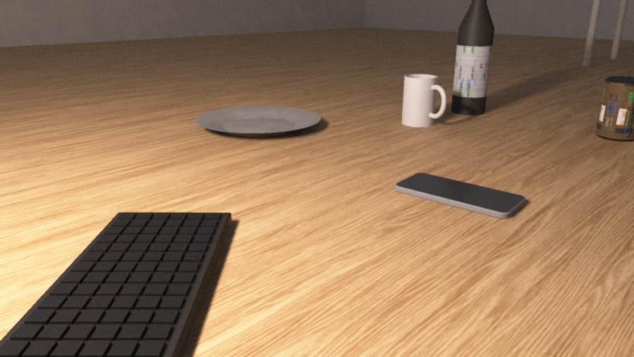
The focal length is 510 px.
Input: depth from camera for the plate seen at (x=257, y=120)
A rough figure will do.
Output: about 107 cm
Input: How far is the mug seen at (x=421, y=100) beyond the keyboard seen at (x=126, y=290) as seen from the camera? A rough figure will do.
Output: about 60 cm
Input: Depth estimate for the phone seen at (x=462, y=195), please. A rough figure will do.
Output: about 65 cm
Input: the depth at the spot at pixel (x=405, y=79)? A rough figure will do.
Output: about 103 cm
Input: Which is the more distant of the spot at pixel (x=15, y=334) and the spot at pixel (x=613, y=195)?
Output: the spot at pixel (x=613, y=195)
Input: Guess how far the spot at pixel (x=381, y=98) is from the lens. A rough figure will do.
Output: about 134 cm
